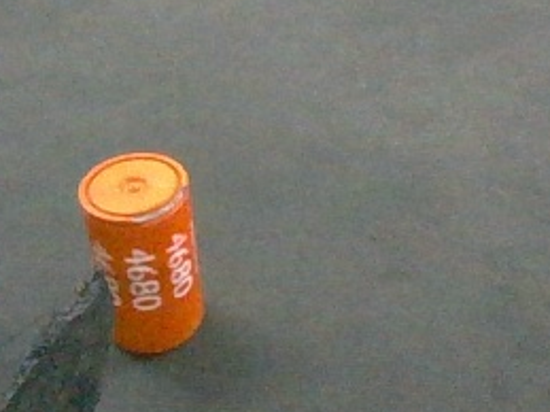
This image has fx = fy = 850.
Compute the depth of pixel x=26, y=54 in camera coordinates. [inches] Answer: 25.9 inches
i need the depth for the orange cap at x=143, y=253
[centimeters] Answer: 36.2 centimeters
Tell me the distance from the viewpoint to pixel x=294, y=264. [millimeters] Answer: 446 millimeters
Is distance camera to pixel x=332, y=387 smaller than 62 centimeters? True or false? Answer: true
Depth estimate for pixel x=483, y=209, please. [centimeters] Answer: 47.9 centimeters
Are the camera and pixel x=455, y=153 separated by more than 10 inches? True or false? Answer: true
